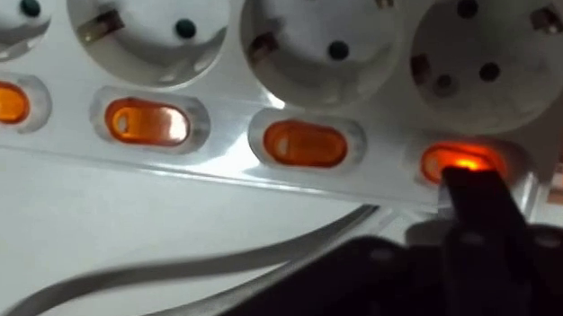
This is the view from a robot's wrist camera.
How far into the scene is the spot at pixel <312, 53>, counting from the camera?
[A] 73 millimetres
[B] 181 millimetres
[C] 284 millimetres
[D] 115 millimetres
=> [B] 181 millimetres
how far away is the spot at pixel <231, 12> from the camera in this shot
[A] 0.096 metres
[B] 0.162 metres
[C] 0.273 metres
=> [B] 0.162 metres
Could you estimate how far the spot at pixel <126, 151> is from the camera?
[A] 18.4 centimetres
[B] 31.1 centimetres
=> [A] 18.4 centimetres
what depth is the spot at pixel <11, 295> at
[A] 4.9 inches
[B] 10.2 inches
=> [B] 10.2 inches
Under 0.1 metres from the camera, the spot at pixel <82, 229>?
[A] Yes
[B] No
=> [B] No
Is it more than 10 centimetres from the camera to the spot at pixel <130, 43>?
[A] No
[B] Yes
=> [B] Yes
